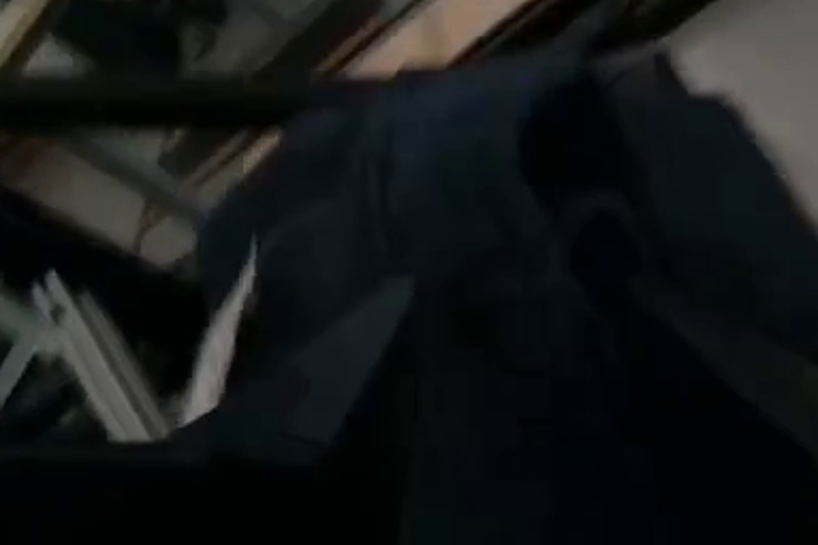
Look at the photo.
Prompt: The dark grey shorts at (513, 257) — how much sideways and how much up or down to line up?
Response: 0.0 cm left; 0.4 cm up

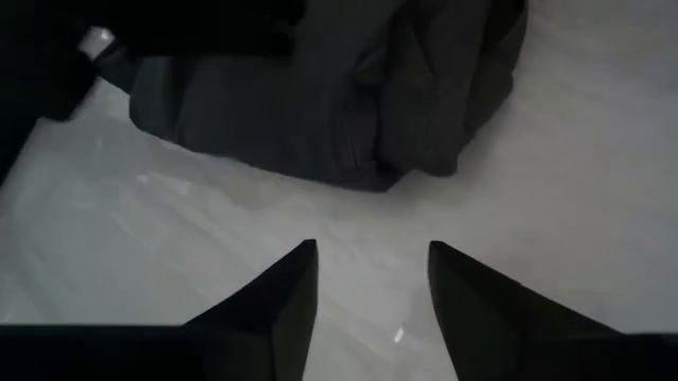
Prompt: The shorts at (350, 106) — how much sideways and how much up or down to line up?
Response: 0.6 cm left; 3.5 cm up

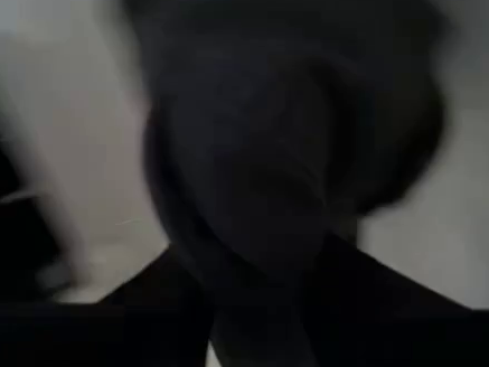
Prompt: The shorts at (274, 224) — how much sideways and how much up or down to line up?
Response: 0.1 cm right; 2.1 cm up

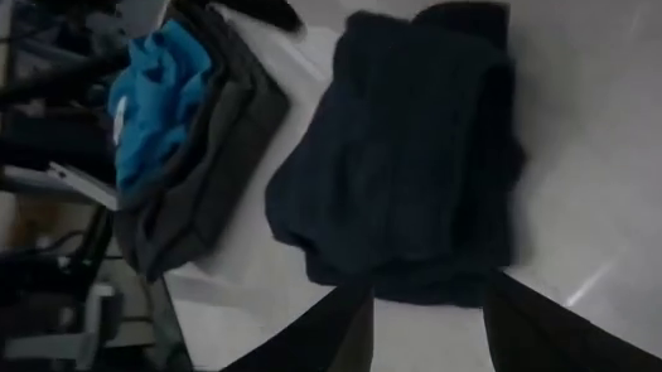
Prompt: The crumpled navy cloth at (409, 159) — how much sideways and how much up or down to line up?
Response: 0.1 cm left; 0.6 cm up

